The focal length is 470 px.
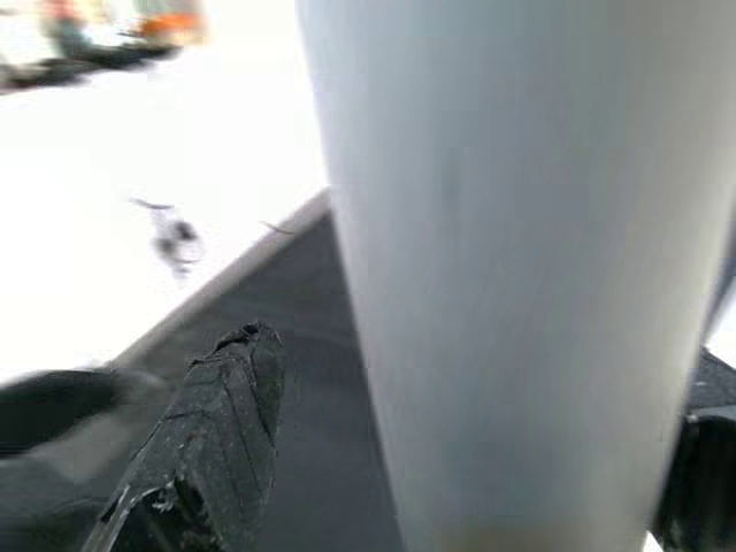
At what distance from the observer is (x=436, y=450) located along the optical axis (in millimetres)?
64

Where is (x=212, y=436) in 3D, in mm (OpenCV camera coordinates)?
(-23, 24, 67)

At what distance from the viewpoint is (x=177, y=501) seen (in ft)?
0.195

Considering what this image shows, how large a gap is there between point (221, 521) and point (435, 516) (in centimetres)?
3.2

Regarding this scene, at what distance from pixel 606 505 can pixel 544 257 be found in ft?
0.125

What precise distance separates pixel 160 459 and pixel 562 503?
2.10 inches

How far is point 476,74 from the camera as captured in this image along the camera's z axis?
0.043 metres

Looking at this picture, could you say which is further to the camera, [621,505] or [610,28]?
[621,505]

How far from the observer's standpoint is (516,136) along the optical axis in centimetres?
4.3

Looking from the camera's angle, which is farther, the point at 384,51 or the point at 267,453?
the point at 267,453

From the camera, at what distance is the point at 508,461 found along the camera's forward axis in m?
0.058

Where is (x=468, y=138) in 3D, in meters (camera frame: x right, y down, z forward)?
(0.010, -0.013, 0.046)

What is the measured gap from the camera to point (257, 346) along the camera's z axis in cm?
8.7

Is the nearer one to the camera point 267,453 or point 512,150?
point 512,150

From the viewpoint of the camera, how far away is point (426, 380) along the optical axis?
61mm

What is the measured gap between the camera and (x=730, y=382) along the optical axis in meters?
0.063

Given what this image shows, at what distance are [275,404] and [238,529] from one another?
23mm
